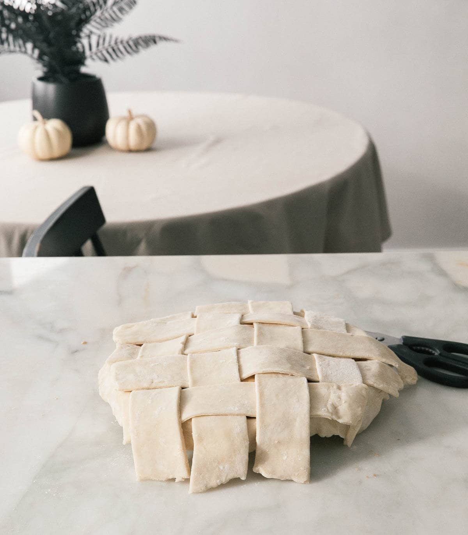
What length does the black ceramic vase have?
0.2 meters.
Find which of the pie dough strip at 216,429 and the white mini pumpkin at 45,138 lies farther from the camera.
The white mini pumpkin.
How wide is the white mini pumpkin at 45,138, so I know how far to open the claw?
0.1 meters.
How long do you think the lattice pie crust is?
0.3 meters.
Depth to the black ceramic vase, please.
2.0 meters.
